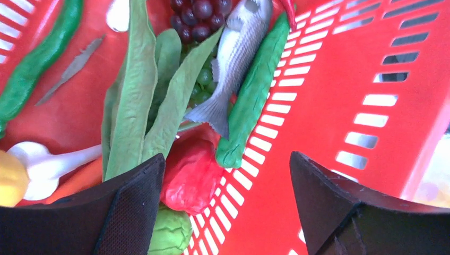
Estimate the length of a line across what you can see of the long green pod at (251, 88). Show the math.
True size ≈ 3.1 cm
Opposite edges: (242, 85), (266, 94)
Apparent size = √((266 - 242)² + (94 - 85)²) = 26 px
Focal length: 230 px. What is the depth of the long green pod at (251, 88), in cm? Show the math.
Distance from the camera = focal length · true size / apparent size = 230 · 3.1 / 26 = 27.4 cm
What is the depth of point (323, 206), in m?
0.096
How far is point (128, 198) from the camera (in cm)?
9.3
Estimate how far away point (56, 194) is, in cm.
25.5
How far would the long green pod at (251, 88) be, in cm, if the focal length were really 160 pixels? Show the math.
Distance from the camera = focal length · true size / apparent size = 160 · 3.1 / 26 = 19.1 cm
